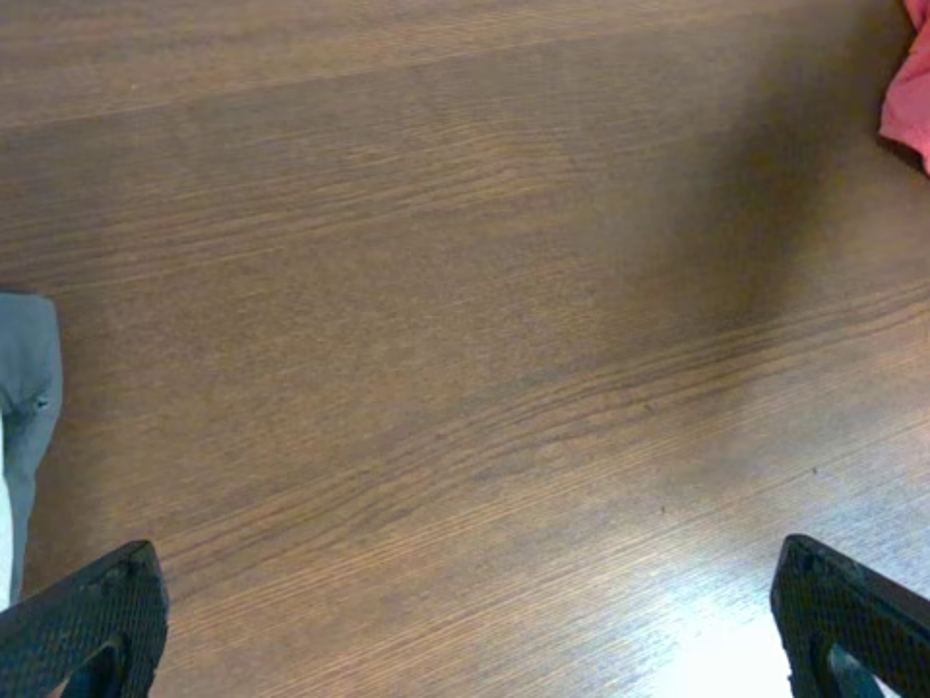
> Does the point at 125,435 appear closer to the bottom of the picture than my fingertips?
no
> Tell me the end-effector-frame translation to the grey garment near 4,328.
left by 22.7 centimetres / down by 5.1 centimetres / forward by 20.3 centimetres
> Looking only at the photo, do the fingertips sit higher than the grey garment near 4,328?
no
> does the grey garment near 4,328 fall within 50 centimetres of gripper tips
yes
